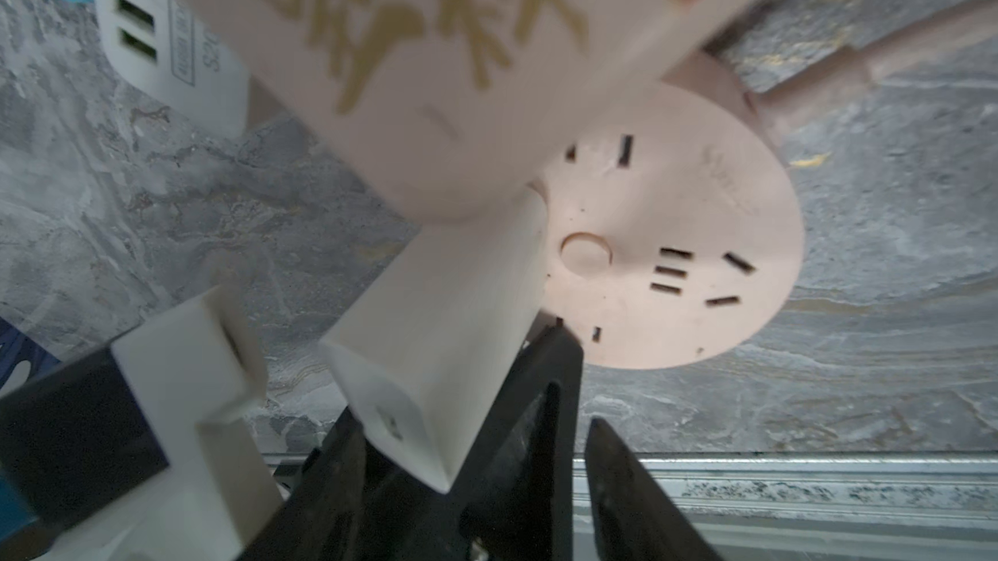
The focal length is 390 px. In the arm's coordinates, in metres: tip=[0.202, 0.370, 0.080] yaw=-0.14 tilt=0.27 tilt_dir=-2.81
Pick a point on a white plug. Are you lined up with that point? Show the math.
White plug: pixel (161, 47)
Where the gripper would land: (528, 252)
Gap right in the picture ~ -0.106 m
Gap up in the picture ~ 0.073 m
Picture right, in the arm's axes = (cos(yaw), sin(yaw)) = (cos(-0.14), sin(-0.14)) = (0.990, -0.140)
Picture up, in the arm's axes = (-sin(yaw), cos(yaw)) = (0.140, 0.990)
Move = gap right * picture right + gap up * picture up = -0.106 * (0.990, -0.140) + 0.073 * (0.140, 0.990) = (-0.095, 0.087) m
New position = tip + move = (0.202, 0.370) + (-0.095, 0.087) = (0.107, 0.457) m
Distance to move = sqrt((-0.095)**2 + 0.087**2) = 0.129 m
Lined up (within 0.02 m)? 0.129 >= 0.02, so no
